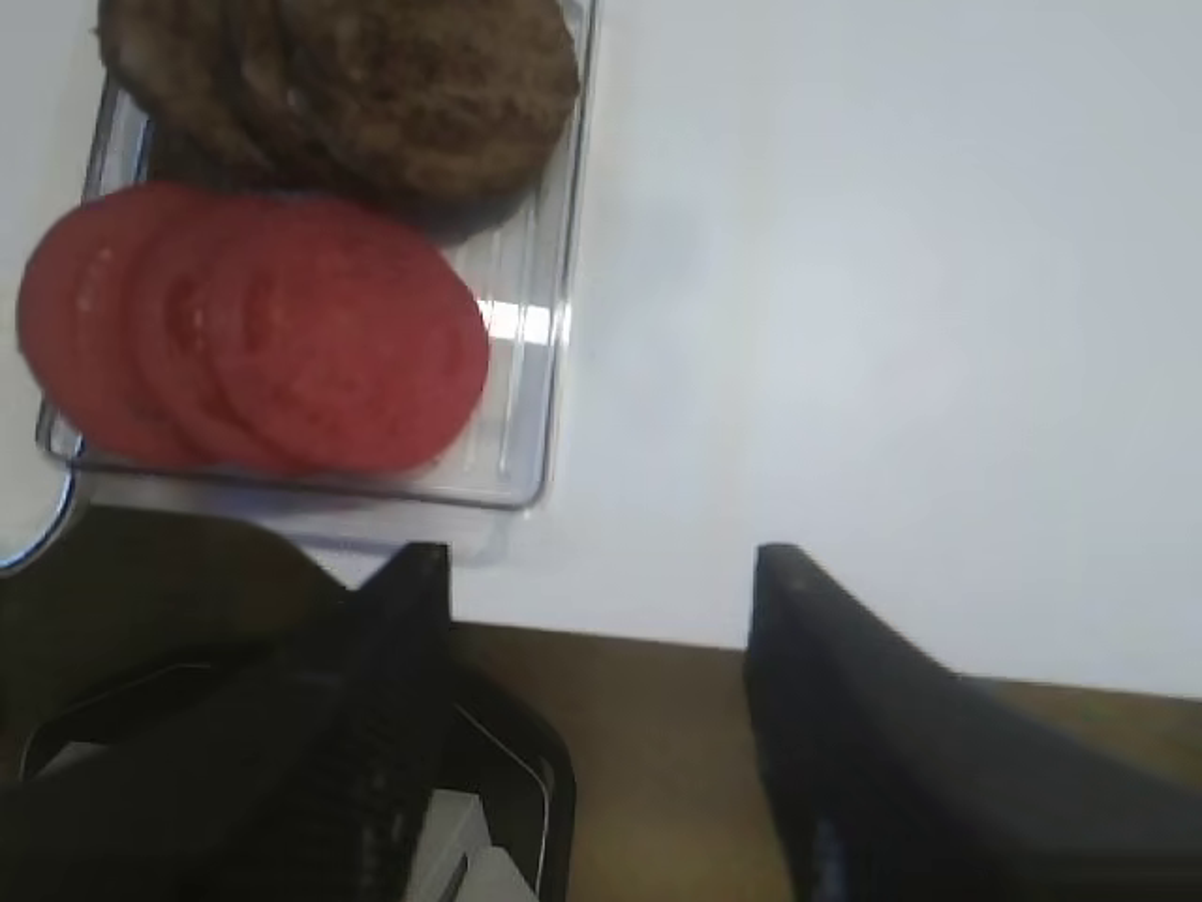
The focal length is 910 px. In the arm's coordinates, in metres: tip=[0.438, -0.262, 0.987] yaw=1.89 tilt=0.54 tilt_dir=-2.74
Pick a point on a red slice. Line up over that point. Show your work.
Red slice: at (77, 273)
Spot straight below the gripper: (623, 586)
Error right in the image: about -0.137 m
Error up in the image: about 0.078 m
Image right, in the arm's axes = (cos(yaw), sin(yaw)) = (cos(1.89), sin(1.89)) = (-0.314, 0.949)
Image up, in the arm's axes = (-sin(yaw), cos(yaw)) = (-0.949, -0.314)
Move = error right * image right + error up * image up = -0.137 * (-0.314, 0.949) + 0.078 * (-0.949, -0.314) = (-0.031, -0.155) m
Goal = tip + move = (0.438, -0.262) + (-0.031, -0.155) = (0.407, -0.417) m
Length of the move = sqrt((-0.031)^2 + (-0.155)^2) = 0.158 m
Already lined up (within 0.02 m)? 0.158 >= 0.02, so no
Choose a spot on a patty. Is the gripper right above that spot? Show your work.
Patty: at (444, 98)
Spot straight below the gripper: (623, 586)
Error right in the image: about -0.053 m
Error up in the image: about 0.140 m
Image right, in the arm's axes = (cos(yaw), sin(yaw)) = (cos(1.89), sin(1.89)) = (-0.314, 0.949)
Image up, in the arm's axes = (-sin(yaw), cos(yaw)) = (-0.949, -0.314)
Move = error right * image right + error up * image up = -0.053 * (-0.314, 0.949) + 0.140 * (-0.949, -0.314) = (-0.116, -0.094) m
Goal = tip + move = (0.438, -0.262) + (-0.116, -0.094) = (0.322, -0.356) m
Length of the move = sqrt((-0.116)^2 + (-0.094)^2) = 0.149 m
Lined up (within 0.02 m)? 0.149 >= 0.02, so no
